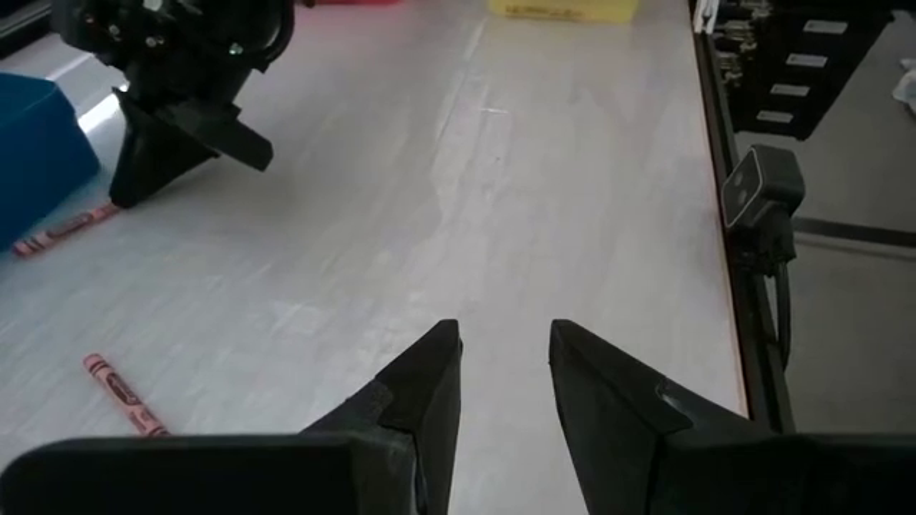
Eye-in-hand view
remaining end effector advance to the red crayon seen at x=36, y=243 (cm) = 19.5
the red crayon seen at x=36, y=243 horizontal side vs hand = left
